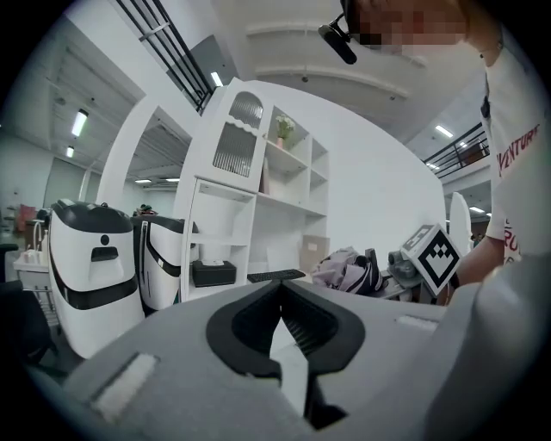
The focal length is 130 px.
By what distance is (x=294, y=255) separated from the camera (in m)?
1.134

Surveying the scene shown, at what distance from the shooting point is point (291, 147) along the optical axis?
1.097 m

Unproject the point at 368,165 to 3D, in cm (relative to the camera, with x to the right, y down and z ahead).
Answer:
(97.3, -57.2, 118.1)

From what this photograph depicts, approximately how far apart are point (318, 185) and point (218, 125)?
939 millimetres

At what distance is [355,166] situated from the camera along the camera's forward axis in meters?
1.174

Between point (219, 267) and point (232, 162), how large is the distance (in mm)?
519

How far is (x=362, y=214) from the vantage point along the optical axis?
3.508ft

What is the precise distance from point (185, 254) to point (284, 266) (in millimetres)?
762

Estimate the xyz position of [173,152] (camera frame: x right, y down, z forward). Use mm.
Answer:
(-2468, -1563, 2399)

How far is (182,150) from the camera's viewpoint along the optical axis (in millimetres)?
2337

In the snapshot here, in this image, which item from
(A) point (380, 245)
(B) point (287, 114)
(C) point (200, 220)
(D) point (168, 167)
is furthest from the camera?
(D) point (168, 167)

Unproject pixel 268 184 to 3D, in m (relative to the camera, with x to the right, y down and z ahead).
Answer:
(-0.058, -0.208, 0.776)

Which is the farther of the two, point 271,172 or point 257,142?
point 271,172

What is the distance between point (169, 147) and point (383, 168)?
3898mm

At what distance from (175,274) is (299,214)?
1234 millimetres

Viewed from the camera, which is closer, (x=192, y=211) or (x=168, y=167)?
(x=192, y=211)

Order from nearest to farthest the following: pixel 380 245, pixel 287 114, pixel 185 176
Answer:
1. pixel 287 114
2. pixel 380 245
3. pixel 185 176

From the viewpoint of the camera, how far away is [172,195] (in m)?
4.337

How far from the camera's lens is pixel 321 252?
966mm

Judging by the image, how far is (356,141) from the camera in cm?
125.7

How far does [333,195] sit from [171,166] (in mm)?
4432

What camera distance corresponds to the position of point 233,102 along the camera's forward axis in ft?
1.713

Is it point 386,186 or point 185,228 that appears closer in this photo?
point 185,228
